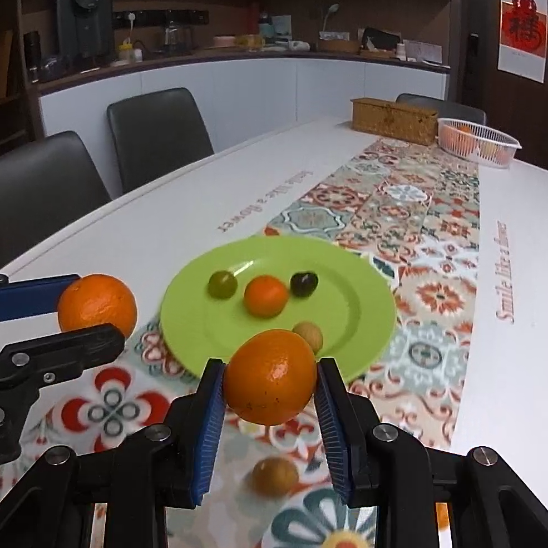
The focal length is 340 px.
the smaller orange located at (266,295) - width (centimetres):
4.0
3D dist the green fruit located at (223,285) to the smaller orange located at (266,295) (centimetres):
5.1
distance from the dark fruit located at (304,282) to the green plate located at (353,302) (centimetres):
5.3
